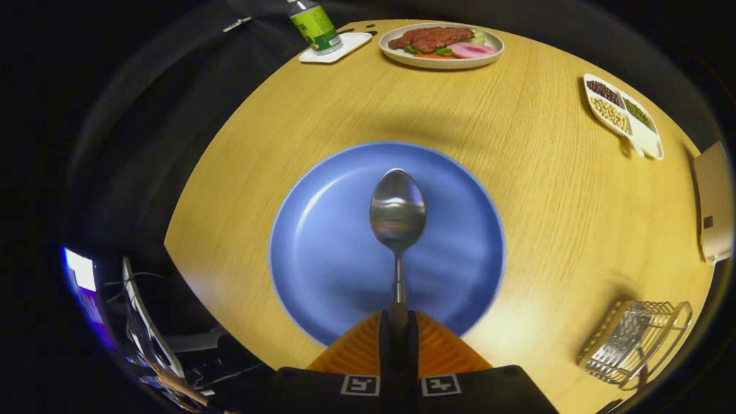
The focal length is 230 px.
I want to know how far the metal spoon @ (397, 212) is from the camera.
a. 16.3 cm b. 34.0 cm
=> a. 16.3 cm
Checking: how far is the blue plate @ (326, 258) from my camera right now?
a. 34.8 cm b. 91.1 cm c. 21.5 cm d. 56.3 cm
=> c. 21.5 cm
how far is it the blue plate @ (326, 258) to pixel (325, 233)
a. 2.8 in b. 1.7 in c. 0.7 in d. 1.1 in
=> d. 1.1 in
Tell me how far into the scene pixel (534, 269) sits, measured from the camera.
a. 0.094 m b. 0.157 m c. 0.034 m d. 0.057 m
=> b. 0.157 m
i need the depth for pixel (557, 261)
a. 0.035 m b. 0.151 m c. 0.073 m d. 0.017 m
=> b. 0.151 m
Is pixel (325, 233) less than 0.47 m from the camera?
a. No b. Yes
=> b. Yes
